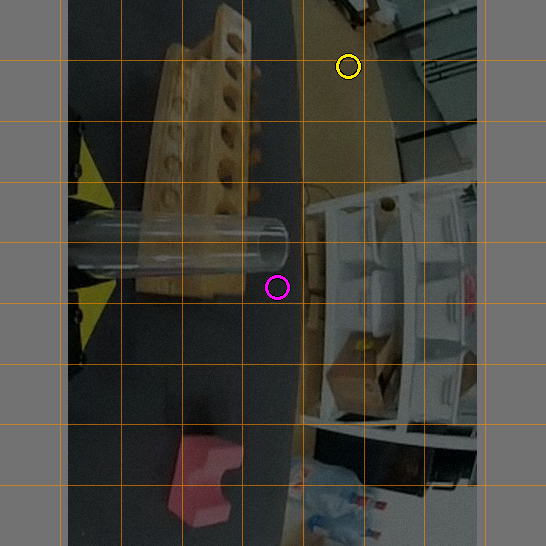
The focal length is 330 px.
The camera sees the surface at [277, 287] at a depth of 0.36 m.
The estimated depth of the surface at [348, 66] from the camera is 2.54 m.
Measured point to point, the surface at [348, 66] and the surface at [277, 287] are 2.98 m apart.
